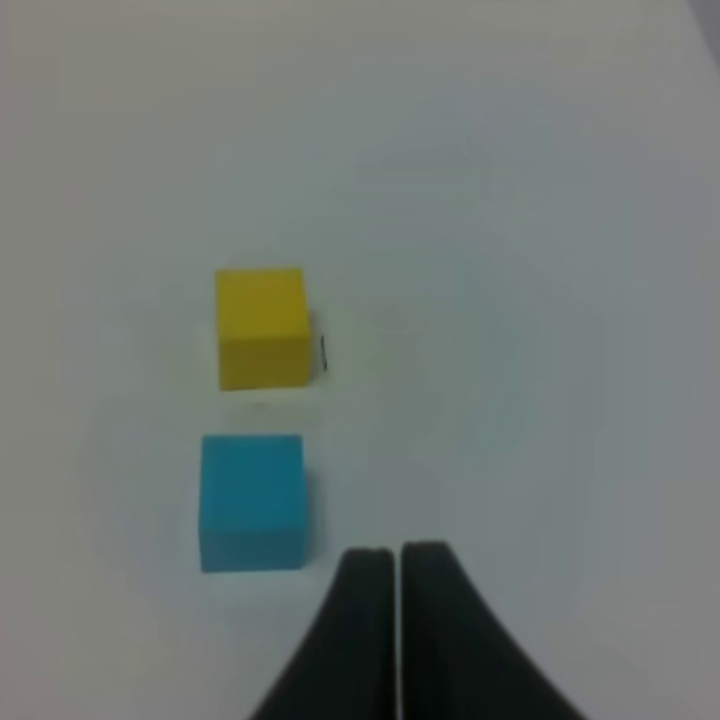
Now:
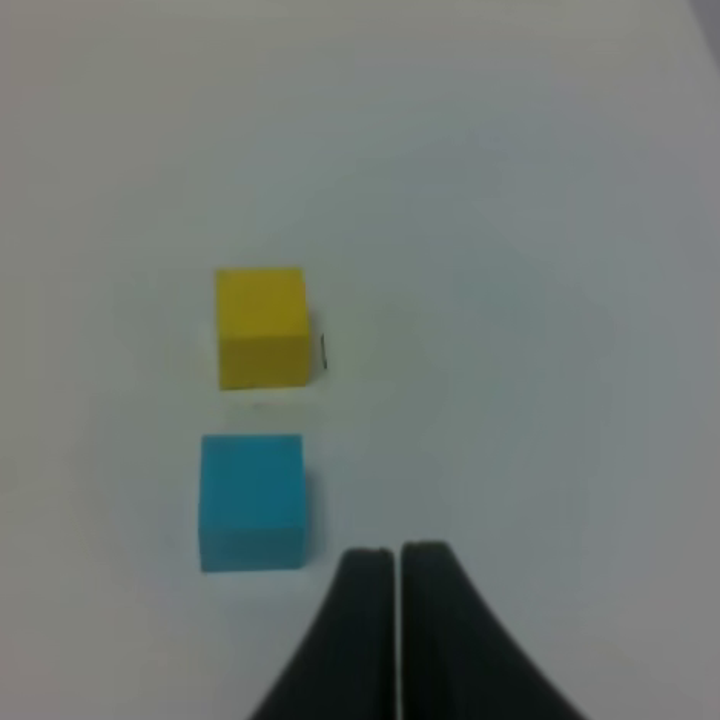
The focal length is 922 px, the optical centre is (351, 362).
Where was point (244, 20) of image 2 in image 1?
[244, 21]
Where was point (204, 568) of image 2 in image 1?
[205, 569]
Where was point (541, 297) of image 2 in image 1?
[540, 297]
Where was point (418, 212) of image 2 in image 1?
[418, 213]
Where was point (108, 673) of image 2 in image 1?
[109, 673]
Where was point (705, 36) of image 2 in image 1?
[704, 35]
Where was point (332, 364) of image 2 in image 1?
[332, 365]
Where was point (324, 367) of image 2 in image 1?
[324, 368]
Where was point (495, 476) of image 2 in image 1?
[495, 476]
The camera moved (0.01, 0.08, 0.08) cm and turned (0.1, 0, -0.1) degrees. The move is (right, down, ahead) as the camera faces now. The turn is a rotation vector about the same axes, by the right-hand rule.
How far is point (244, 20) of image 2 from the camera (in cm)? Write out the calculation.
Same point in image 1: (244, 21)
Lens distortion: small
Without the rotation = (244, 21) rotated by (-0.1, 0, 0.1) degrees = (245, 23)
Disparity in y = 23 - 20 = 3 px, too small to triangulate
Estimated depth ≈ 58.9 cm
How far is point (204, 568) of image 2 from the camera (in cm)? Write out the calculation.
Same point in image 1: (205, 569)
Lens distortion: small
Without the rotation = (205, 569) rotated by (-0.1, 0, 0.1) degrees = (205, 570)
Disparity in y = 570 - 568 = 2 px, too small to triangulate
Estimated depth ≈ 35.8 cm
